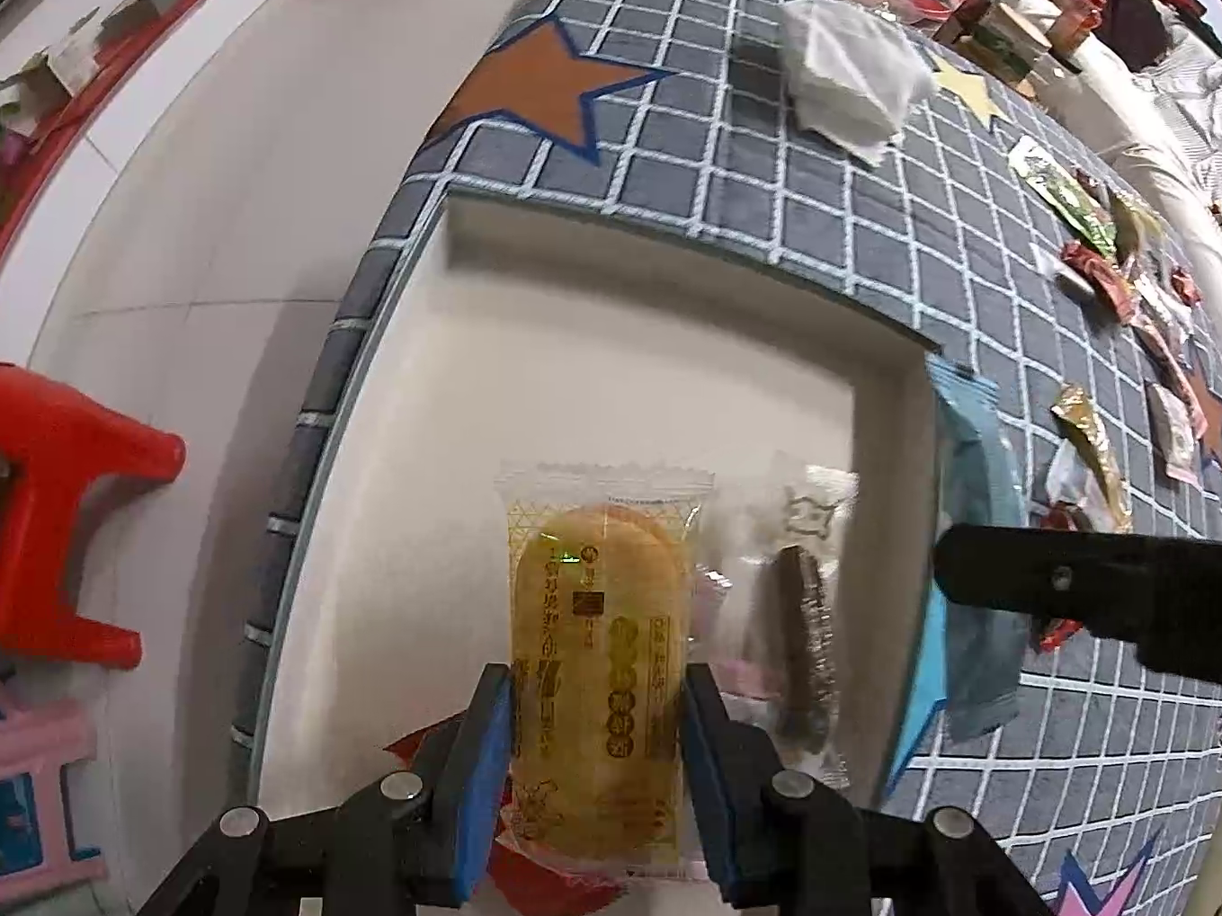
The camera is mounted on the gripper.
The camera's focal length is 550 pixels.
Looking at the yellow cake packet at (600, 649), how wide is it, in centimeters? 3 cm
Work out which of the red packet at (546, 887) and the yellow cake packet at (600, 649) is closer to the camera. the yellow cake packet
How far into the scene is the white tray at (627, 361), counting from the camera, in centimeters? 21 cm
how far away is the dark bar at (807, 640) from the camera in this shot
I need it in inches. 8 in
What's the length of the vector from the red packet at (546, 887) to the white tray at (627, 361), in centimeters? 20 cm
